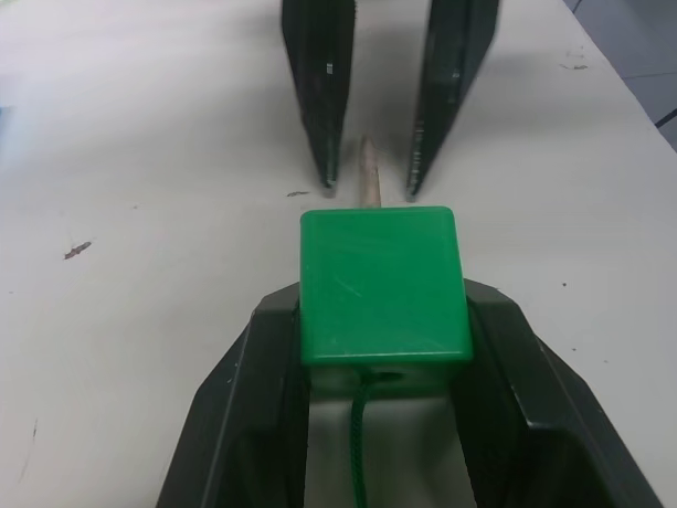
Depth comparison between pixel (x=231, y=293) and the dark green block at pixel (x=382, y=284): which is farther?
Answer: pixel (x=231, y=293)
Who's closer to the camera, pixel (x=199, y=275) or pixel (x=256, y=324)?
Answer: pixel (x=256, y=324)
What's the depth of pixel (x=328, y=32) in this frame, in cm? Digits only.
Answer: 10.3
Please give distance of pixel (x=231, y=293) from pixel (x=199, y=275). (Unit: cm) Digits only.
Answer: 1.0
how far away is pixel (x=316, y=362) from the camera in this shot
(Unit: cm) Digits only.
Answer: 7.1
